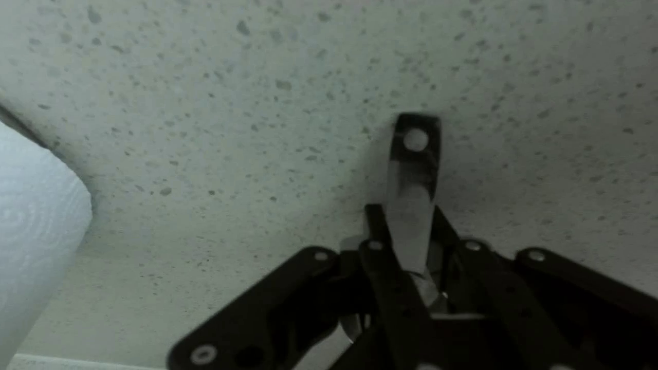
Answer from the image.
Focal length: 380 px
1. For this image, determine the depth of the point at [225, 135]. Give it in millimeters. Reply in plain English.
It's about 141 mm away.
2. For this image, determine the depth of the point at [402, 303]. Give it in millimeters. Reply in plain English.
It's about 91 mm away.
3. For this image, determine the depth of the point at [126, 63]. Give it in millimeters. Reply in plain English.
It's about 119 mm away.
